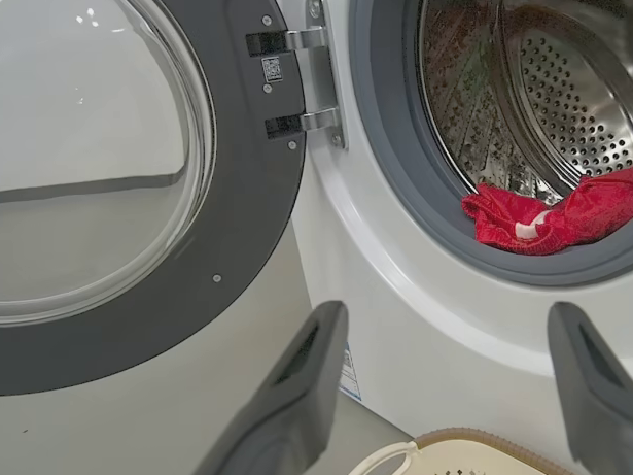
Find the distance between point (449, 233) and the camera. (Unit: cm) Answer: 46.7 cm
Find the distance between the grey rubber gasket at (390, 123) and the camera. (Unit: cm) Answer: 49.3 cm
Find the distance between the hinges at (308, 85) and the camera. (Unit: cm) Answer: 51.0 cm
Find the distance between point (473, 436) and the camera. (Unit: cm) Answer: 47.1 cm
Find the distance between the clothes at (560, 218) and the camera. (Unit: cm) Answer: 42.5 cm
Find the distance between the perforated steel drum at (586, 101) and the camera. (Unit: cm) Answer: 65.8 cm
